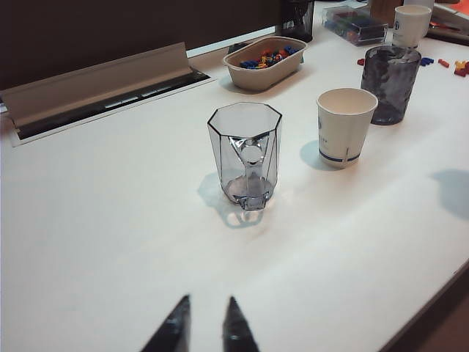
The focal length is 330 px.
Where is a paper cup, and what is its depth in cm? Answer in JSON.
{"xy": [345, 128], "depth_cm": 39.6}
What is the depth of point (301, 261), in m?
0.33
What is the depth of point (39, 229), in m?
0.39
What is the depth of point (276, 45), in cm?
73.0
